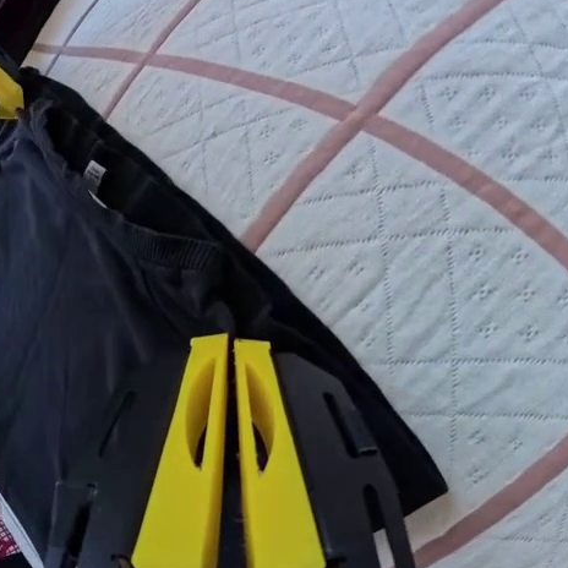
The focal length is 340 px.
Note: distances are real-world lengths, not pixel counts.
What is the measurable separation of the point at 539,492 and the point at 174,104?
242 millimetres

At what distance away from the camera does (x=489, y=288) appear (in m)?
0.11

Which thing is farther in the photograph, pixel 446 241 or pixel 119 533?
pixel 446 241

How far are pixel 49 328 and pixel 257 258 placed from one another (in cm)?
16.2

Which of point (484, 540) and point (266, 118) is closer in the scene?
point (484, 540)

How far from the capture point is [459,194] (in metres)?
0.12

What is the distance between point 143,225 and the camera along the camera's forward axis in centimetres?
17.0

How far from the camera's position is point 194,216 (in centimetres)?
15.9

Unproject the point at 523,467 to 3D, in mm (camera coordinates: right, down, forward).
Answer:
(91, 58, 97)

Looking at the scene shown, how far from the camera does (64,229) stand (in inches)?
7.87

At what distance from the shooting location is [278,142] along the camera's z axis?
148mm

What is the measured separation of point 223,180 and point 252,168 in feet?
0.05

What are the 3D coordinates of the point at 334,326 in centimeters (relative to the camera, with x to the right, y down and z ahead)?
(2.0, 1.6, 13.2)

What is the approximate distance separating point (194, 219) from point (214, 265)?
2.6 centimetres

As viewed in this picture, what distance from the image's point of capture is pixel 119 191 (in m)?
0.18

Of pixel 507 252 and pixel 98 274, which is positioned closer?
pixel 507 252

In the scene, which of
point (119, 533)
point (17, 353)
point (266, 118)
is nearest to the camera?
point (119, 533)

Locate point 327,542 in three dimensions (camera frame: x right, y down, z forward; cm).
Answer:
(1.0, 5.0, 5.4)

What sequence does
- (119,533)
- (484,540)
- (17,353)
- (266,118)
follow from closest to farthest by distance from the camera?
(119,533) → (484,540) → (266,118) → (17,353)

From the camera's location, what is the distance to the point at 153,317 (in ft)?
0.54

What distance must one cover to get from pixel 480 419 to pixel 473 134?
0.10 m

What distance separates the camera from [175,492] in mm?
61
